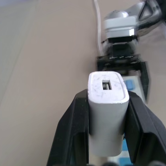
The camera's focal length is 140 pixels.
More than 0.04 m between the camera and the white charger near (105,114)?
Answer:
Yes
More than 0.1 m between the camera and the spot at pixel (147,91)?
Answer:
Yes
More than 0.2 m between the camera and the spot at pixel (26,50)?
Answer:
Yes
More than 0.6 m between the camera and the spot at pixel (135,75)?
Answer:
No
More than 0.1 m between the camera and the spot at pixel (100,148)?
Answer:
No
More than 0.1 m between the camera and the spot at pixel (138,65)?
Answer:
Yes
